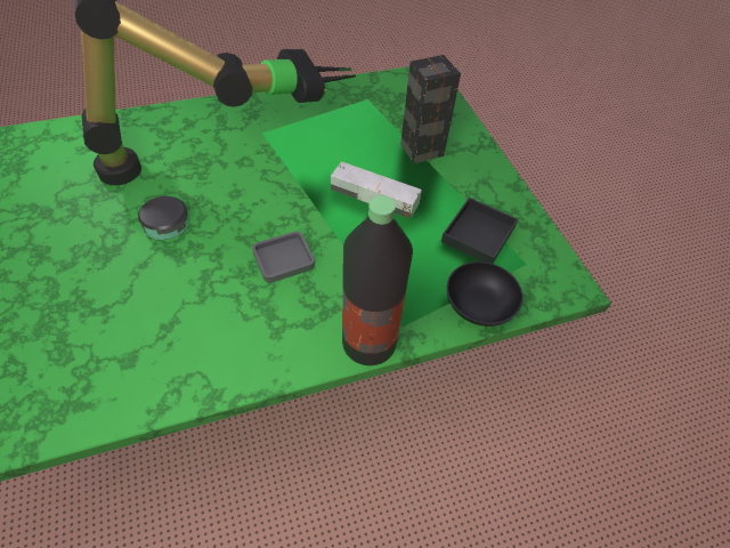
Q: How far away from the viewer does the bottle at (374, 284) sit?
Options: 2558 mm | 644 mm | 5097 mm | 1284 mm
A: 644 mm
Q: which is nearer, the spot at pixel (99, 466) or the spot at pixel (169, 211)
Options: the spot at pixel (99, 466) | the spot at pixel (169, 211)
A: the spot at pixel (169, 211)
Q: The tray at (479, 231) or the spot at pixel (137, 339): which one is nearer the camera?
Options: the tray at (479, 231) | the spot at pixel (137, 339)
A: the spot at pixel (137, 339)
Q: depth of the box at (373, 186)
Options: 1490 mm | 1002 mm
A: 1002 mm
Q: What is the direct line distance between the bottle at (374, 284) and the tray at (479, 231)?
Options: 282 mm | 416 mm
A: 416 mm
Q: Estimate depth: the spot at pixel (529, 235).
Options: 561 mm | 995 mm | 316 mm | 1766 mm
A: 995 mm
Q: What's the camera's distance to the spot at pixel (397, 259)?
Options: 372 mm | 130 mm | 629 mm | 219 mm
A: 629 mm
